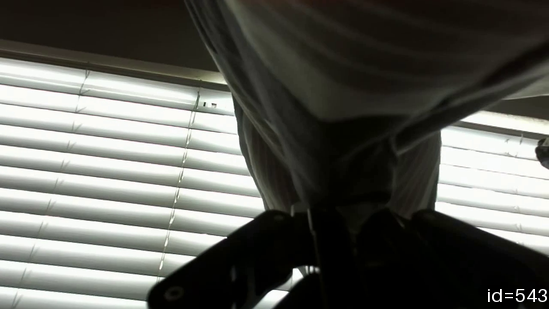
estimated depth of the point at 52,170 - 640 millimetres
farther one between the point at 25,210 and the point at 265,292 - the point at 25,210
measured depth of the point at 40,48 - 688 millimetres
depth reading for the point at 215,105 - 730 millimetres
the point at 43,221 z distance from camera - 619 millimetres
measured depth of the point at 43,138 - 657 millimetres
